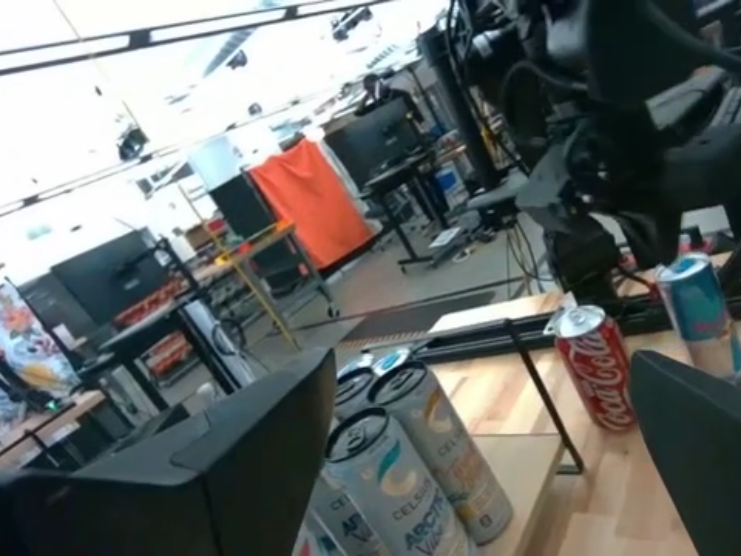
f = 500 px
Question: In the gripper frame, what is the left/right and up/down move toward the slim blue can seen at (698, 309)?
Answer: 9.1 inches right and 5.0 inches down

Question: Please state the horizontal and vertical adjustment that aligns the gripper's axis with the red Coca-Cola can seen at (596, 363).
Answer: 5.6 inches right and 7.2 inches down

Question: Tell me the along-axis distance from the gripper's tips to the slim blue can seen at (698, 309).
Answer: 13.0 inches

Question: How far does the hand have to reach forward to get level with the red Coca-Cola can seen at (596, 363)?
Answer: 13.0 inches

